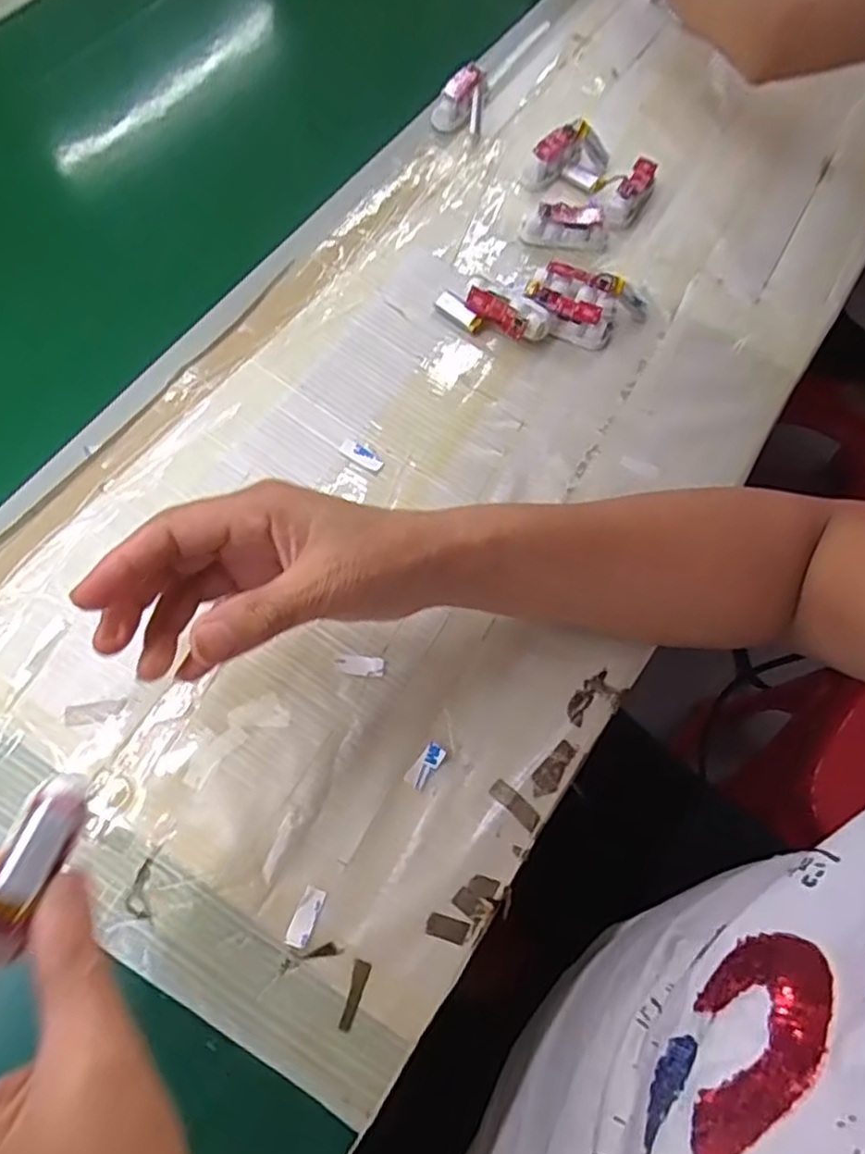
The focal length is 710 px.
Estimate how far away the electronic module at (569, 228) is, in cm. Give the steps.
Endpoints: (521, 228), (609, 232)
Actual size ~ 6.1 cm
Apparent size = sqrt((609 - 521)**2 + (232 - 228)**2) = 88 px
Depth = focal length * actual size / apparent size = 710 * 6.1 / 88 = 49.2 cm
